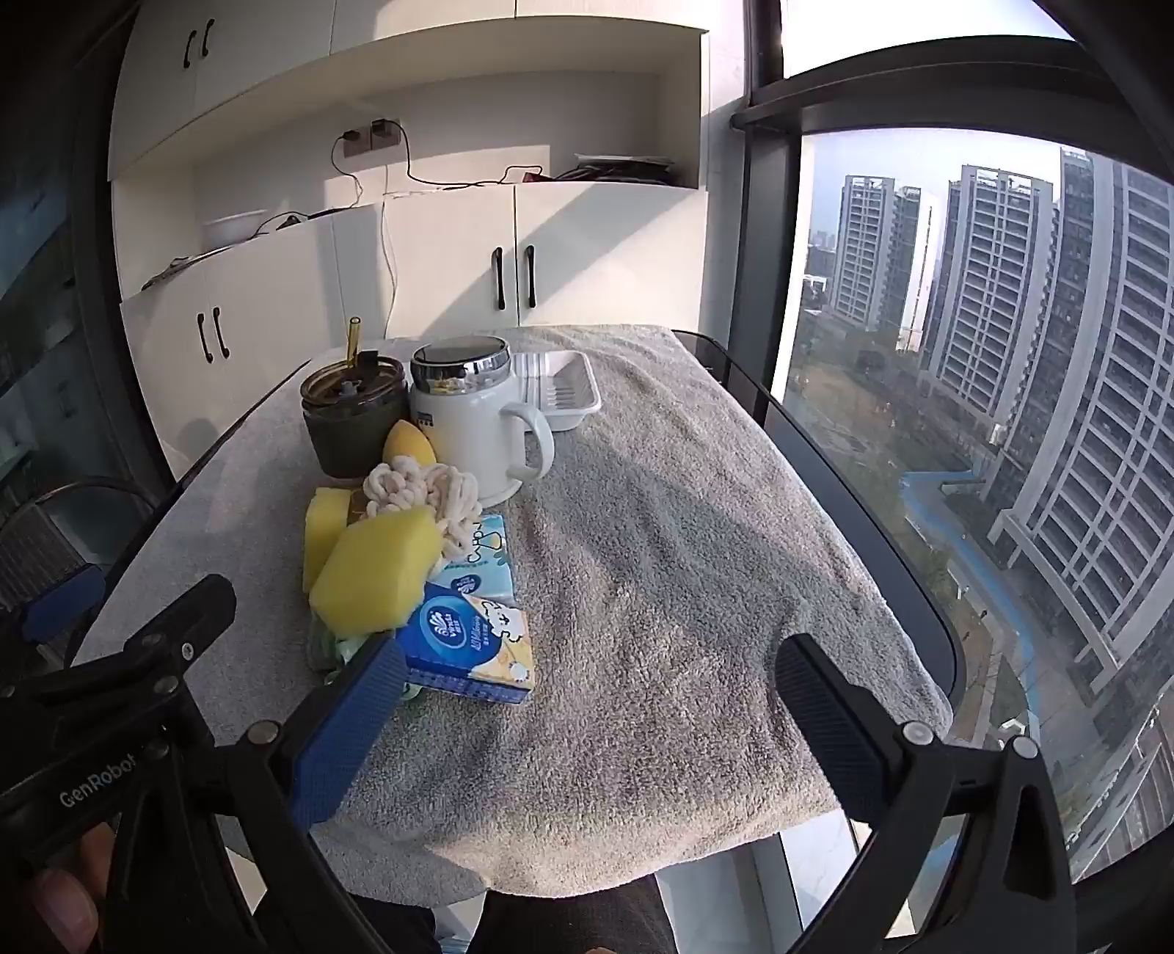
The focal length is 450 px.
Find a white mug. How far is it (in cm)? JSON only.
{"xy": [470, 412], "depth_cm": 30.6}
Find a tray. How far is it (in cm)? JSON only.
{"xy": [560, 385], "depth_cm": 55.3}
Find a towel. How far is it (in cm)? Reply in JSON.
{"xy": [670, 548], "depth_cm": 31.5}
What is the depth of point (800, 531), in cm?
33.4
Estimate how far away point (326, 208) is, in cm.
94.0
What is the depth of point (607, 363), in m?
0.62
